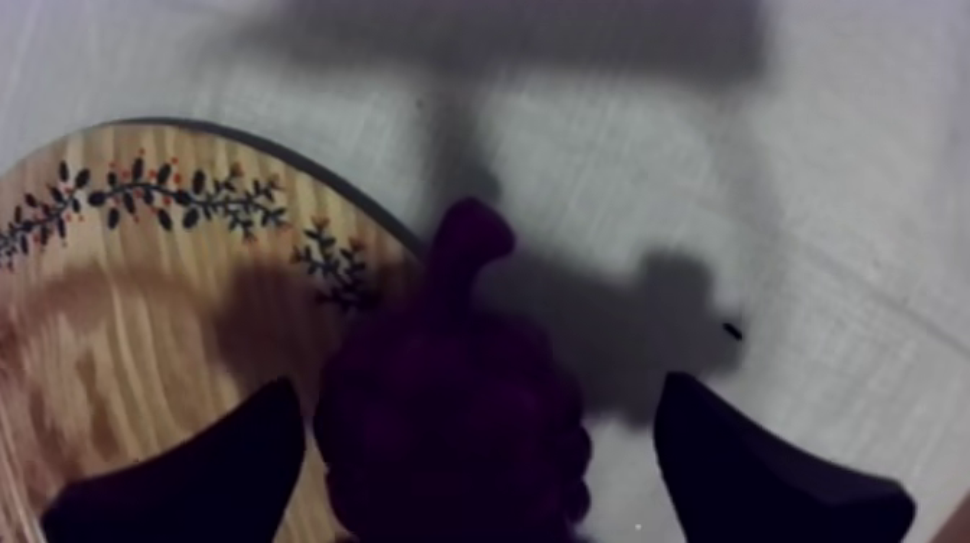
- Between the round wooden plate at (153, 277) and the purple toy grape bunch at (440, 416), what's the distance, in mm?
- 115 millimetres
